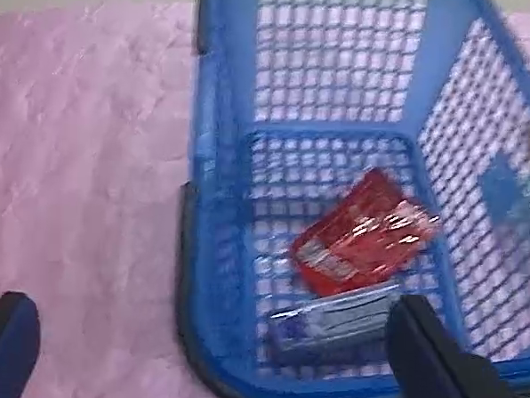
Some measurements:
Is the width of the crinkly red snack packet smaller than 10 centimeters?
Yes.
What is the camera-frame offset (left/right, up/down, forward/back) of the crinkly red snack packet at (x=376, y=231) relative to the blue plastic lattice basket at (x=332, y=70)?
1.9 centimeters right / 10.6 centimeters down / 4.5 centimeters back.
